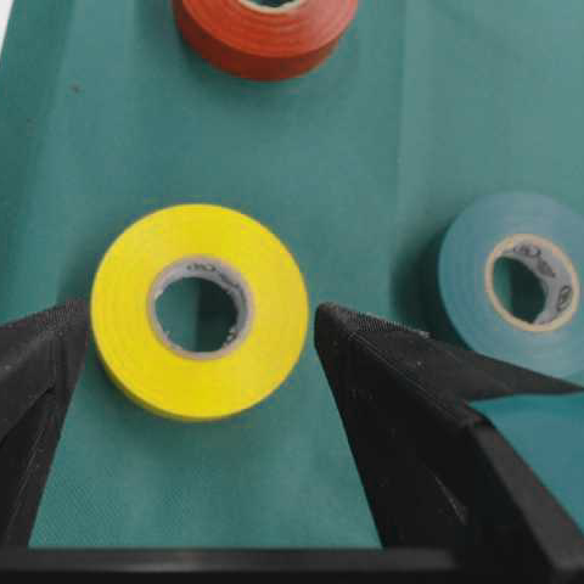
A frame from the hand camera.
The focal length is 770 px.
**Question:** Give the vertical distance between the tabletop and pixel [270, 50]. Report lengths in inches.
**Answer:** 0.7

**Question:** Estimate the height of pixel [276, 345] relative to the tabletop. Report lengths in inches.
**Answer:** 0.7

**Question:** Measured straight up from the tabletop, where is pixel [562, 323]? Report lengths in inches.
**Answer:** 0.7

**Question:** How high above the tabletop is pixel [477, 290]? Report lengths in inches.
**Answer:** 0.7

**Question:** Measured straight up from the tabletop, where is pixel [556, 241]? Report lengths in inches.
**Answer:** 0.7

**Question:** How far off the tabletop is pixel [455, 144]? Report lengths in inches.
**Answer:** 0.0

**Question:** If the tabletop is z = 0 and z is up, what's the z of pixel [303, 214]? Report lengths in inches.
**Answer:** 0.0

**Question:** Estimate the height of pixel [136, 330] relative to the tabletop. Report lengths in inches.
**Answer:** 0.7

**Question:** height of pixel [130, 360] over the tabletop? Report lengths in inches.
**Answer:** 0.7

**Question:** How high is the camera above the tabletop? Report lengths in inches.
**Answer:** 10.5

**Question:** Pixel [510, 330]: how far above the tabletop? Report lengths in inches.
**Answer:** 0.7

